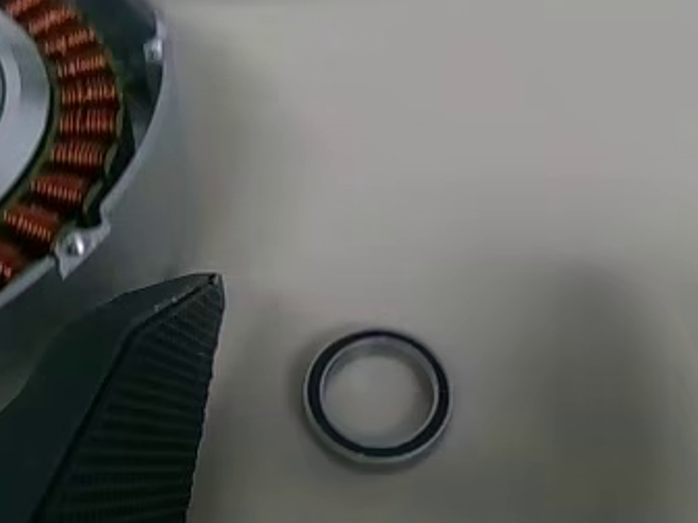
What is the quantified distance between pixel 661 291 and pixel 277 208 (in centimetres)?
6.2

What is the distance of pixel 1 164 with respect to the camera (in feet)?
0.340

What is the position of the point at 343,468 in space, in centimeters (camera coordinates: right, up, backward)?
(-0.1, -2.7, -10.9)

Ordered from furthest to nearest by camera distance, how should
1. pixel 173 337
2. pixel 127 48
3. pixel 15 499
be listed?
pixel 127 48, pixel 173 337, pixel 15 499

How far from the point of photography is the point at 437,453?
11.0 cm

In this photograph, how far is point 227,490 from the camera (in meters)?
0.107

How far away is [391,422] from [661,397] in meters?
0.039

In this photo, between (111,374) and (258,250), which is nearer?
(111,374)

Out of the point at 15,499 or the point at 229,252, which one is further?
the point at 229,252

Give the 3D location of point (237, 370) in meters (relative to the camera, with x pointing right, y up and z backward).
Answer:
(-0.015, -0.015, -0.117)

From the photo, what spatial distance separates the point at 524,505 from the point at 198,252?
0.060m

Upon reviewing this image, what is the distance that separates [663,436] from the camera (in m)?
0.112

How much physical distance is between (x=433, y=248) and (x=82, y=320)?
0.060 m

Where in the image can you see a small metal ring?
[377,397]

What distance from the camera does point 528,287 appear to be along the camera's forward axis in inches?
4.97

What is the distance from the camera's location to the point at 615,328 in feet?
0.400

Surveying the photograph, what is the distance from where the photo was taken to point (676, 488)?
0.351 ft

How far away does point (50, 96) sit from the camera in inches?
4.43
